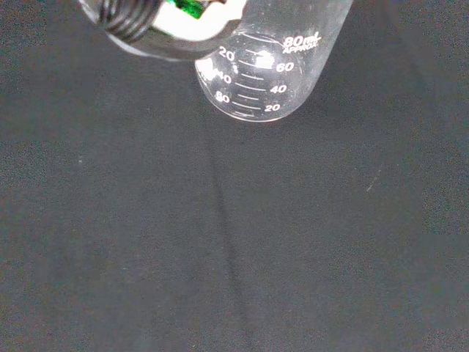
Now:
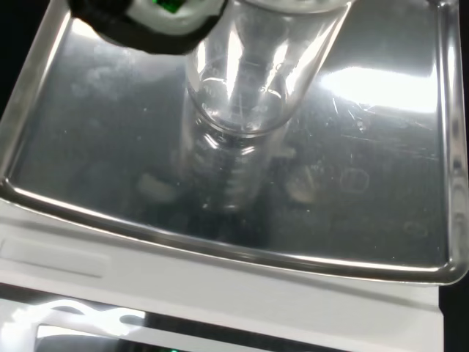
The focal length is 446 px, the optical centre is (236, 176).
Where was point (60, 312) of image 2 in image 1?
out of view
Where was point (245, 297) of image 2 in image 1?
out of view
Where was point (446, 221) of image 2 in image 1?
out of view
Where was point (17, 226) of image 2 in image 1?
out of view
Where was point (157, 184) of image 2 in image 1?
out of view
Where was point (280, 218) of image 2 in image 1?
out of view
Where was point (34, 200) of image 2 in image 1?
out of view
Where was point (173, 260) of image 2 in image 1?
out of view
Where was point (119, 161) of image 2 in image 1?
out of view
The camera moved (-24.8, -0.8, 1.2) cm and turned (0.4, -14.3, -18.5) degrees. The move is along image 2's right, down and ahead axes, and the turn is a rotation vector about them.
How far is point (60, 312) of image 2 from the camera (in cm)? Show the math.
Same point in image 1: out of view, so can't triangulate
Estimated depth ≈ 16.9 cm
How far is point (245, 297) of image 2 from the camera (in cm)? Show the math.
Same point in image 1: out of view, so can't triangulate
Estimated depth ≈ 17.8 cm
